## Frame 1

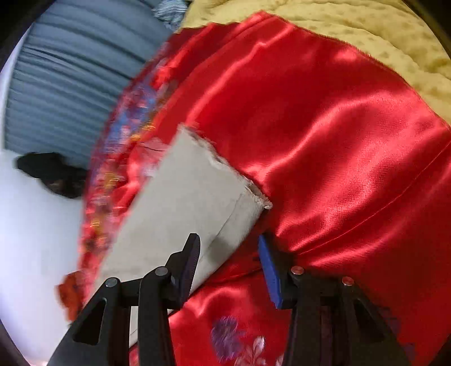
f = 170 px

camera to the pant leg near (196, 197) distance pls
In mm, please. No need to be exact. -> About 144 millimeters
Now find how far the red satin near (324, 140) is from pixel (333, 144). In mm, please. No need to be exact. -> About 7 millimeters
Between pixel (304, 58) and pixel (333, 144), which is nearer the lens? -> Pixel (333, 144)
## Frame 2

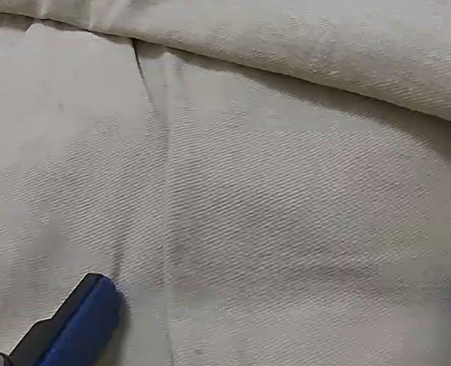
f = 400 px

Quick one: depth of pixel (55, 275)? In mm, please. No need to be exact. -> About 114 millimeters
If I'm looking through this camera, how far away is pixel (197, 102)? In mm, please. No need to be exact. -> About 132 millimeters
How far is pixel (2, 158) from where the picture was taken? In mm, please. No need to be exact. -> About 142 millimeters
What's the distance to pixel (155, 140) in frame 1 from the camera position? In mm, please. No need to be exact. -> About 237 millimeters
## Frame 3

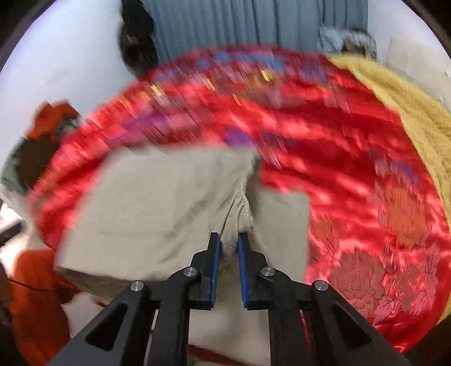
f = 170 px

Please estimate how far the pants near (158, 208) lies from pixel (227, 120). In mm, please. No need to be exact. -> About 238 millimeters
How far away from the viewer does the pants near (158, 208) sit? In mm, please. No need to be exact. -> About 183 millimeters
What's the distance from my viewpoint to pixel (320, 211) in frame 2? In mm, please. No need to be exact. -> About 104 millimeters
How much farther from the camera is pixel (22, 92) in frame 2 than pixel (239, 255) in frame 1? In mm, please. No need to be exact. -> 50 millimeters
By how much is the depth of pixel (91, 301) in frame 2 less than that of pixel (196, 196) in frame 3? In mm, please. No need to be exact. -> 94 millimeters
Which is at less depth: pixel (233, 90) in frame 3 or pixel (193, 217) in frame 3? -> Pixel (193, 217) in frame 3
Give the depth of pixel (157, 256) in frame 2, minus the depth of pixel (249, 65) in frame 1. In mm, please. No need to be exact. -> -29 millimeters
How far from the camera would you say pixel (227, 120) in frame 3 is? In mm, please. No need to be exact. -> About 334 millimeters
